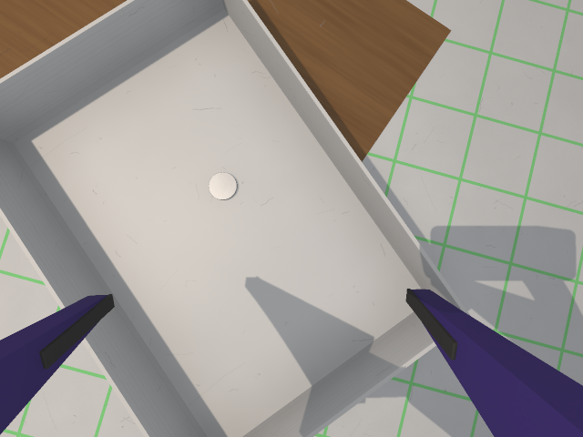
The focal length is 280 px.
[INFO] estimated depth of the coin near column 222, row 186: 18.5 centimetres
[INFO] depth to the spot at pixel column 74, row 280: 15.9 centimetres
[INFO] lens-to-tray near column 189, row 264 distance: 18.4 centimetres
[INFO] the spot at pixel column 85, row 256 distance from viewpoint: 18.0 centimetres
